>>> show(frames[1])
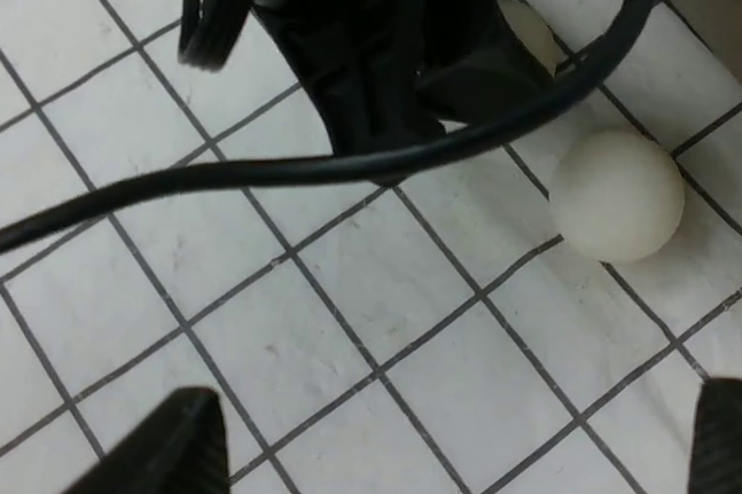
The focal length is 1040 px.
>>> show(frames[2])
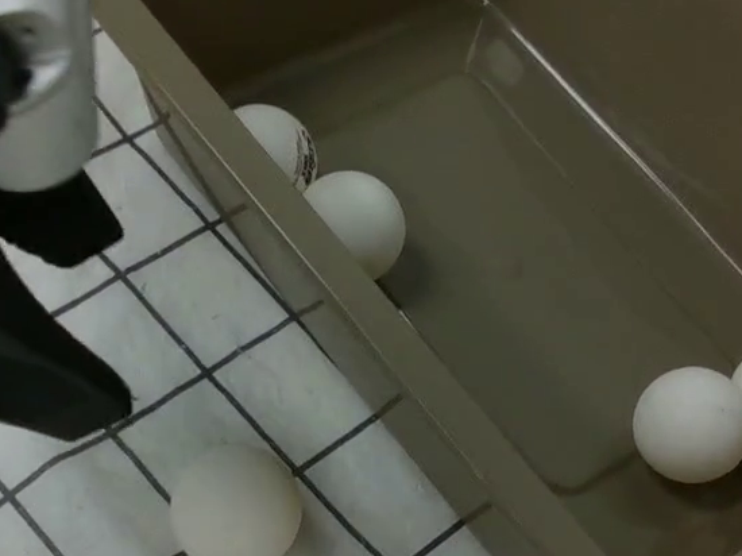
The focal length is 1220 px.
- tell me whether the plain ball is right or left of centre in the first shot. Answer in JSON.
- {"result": "right"}
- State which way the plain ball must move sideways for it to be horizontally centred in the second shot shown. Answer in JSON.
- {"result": "left"}
